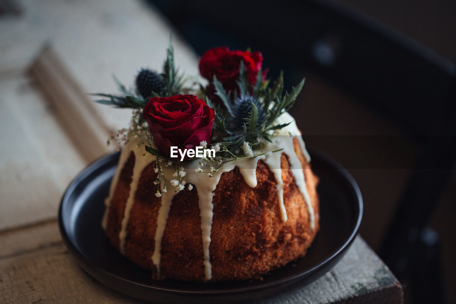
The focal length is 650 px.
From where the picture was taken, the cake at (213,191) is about 21.9 in away.
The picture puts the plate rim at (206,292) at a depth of 20.8 in.
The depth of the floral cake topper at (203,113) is 20.5 in.
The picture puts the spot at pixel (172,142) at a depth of 20.5 in.
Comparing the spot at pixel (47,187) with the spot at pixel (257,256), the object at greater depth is the spot at pixel (47,187).
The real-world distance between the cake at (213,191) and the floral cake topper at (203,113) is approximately 2.9 in.
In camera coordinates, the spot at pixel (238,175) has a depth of 22.1 in.
